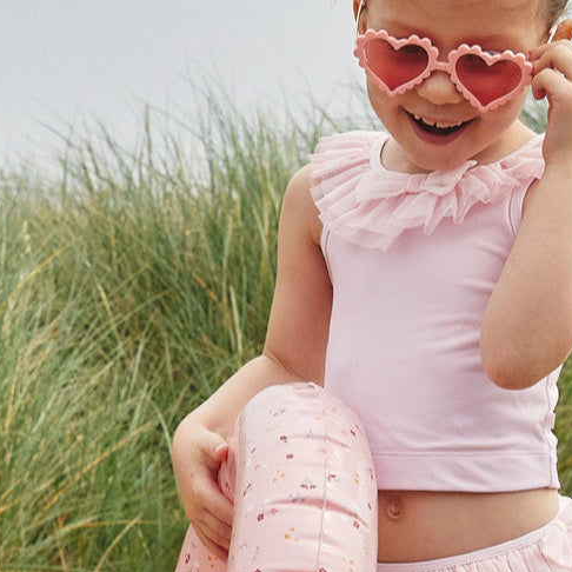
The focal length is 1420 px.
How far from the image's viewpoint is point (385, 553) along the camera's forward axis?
223 cm

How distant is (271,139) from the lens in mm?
6365

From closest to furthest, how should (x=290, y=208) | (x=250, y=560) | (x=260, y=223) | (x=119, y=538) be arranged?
(x=250, y=560) < (x=290, y=208) < (x=119, y=538) < (x=260, y=223)

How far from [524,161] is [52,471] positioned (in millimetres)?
2855

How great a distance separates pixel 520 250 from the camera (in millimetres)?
2065

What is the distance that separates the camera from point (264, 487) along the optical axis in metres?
2.05

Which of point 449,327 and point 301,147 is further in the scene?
point 301,147

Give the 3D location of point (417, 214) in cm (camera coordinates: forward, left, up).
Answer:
(223, -21, 11)

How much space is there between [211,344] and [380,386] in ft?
10.9

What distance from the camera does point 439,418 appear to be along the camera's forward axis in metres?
2.21

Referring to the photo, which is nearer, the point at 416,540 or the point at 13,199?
the point at 416,540

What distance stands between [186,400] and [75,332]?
0.54 metres

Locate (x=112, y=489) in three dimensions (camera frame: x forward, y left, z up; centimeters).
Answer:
(489, 60, -70)

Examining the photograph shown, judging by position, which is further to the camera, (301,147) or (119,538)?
(301,147)

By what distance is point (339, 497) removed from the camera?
6.63 feet

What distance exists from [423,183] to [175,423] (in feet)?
10.8

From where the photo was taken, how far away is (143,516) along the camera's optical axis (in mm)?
4909

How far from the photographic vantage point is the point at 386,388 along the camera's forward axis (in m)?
2.23

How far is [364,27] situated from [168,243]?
3790 mm

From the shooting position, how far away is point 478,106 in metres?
2.12

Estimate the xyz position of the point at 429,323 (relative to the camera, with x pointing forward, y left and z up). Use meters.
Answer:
(2.21, -0.22, -0.06)

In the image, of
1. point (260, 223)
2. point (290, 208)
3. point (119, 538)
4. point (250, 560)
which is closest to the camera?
point (250, 560)

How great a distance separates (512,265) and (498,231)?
0.15 metres
